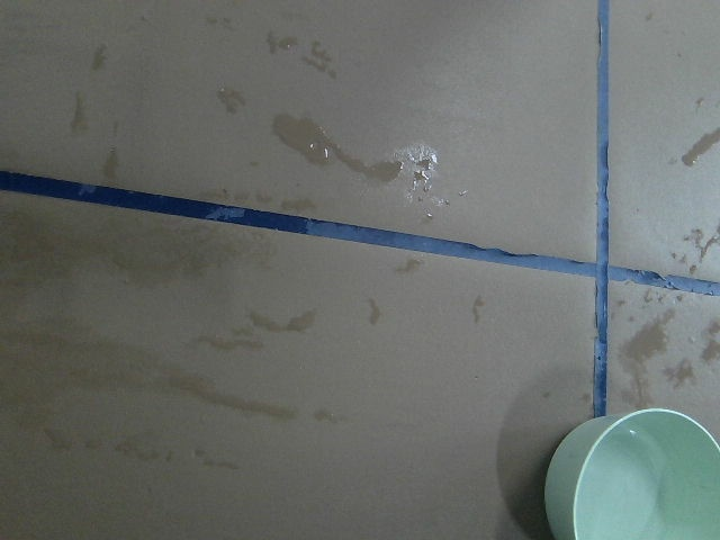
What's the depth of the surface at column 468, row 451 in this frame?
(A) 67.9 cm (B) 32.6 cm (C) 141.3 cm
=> B
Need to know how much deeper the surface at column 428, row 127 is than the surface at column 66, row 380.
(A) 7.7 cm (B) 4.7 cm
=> A
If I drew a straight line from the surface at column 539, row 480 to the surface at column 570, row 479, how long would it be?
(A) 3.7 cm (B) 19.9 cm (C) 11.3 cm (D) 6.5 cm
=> A
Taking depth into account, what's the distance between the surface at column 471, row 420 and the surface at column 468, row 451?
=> 1.9 cm
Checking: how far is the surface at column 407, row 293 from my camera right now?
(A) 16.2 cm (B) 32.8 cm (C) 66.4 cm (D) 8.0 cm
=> B
